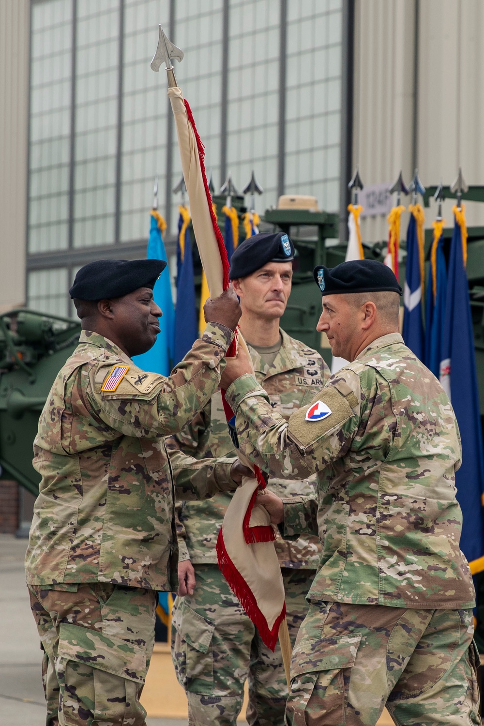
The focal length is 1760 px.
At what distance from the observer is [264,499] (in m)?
5.64

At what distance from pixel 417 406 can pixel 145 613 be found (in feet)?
3.49

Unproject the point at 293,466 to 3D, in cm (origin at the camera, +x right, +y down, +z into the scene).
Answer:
(14, 28, 479)

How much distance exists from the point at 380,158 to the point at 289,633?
52.9 ft

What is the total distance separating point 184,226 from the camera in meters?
12.6

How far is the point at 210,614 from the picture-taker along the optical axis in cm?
637

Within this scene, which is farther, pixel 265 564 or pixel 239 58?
pixel 239 58

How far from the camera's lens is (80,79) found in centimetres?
2934

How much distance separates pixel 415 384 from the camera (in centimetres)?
486

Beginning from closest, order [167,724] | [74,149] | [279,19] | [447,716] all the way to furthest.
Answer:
[447,716] → [167,724] → [279,19] → [74,149]

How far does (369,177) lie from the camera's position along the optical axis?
22.1 metres

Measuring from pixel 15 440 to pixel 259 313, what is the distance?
22.3 feet

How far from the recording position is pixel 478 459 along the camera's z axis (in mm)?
11136

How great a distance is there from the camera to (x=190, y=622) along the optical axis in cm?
642

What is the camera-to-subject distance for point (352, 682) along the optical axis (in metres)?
4.56

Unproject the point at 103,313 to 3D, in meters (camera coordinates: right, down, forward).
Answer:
(-0.43, -0.15, 5.42)

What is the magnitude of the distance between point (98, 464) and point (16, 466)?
27.0ft

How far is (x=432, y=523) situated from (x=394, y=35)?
1732 cm

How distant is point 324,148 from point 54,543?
19087 millimetres

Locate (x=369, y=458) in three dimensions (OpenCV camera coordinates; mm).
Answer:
(347, 260, 4786)

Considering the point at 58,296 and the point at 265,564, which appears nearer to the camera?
the point at 265,564

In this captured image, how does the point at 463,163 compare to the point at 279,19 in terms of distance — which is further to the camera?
the point at 279,19

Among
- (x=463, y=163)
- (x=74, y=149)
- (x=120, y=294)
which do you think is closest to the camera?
(x=120, y=294)
